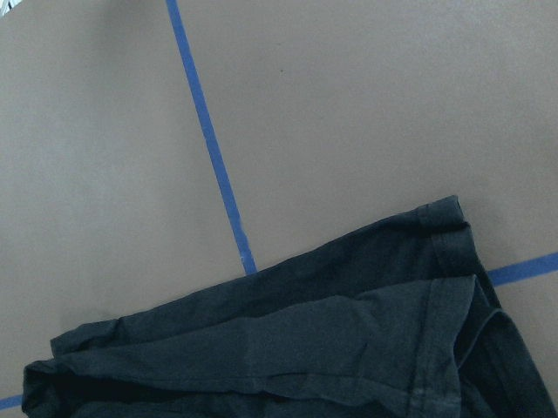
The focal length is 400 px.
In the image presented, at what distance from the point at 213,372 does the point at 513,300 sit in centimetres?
20.4

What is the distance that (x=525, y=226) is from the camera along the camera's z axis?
9.22 inches

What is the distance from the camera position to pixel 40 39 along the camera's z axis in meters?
0.406

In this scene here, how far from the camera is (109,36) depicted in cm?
37.0

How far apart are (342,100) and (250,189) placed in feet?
0.304

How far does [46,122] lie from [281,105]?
24.9cm

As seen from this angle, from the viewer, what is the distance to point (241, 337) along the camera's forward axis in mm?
287

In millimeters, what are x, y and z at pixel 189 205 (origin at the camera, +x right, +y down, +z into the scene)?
(-73, -1, 325)

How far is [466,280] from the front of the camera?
0.739ft

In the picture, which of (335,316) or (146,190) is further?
(146,190)

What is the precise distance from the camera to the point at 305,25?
297mm

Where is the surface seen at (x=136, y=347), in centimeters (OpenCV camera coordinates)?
(-11.5, 11.2, 32.2)

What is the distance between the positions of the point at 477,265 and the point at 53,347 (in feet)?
1.124

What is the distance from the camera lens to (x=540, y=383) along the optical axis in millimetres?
215

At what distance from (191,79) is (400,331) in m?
0.249

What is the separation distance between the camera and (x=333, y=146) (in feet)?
0.926

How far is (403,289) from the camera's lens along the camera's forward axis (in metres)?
0.236

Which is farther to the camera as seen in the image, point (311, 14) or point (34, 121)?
point (34, 121)

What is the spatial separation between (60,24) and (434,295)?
41.6 cm

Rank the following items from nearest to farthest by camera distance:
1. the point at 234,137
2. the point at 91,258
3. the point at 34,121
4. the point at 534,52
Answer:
the point at 534,52 < the point at 234,137 < the point at 91,258 < the point at 34,121

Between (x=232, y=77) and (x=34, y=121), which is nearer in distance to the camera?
(x=232, y=77)

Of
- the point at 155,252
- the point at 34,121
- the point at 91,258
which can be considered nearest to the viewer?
the point at 155,252

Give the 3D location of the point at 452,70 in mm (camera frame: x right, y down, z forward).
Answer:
(110, -87, 256)
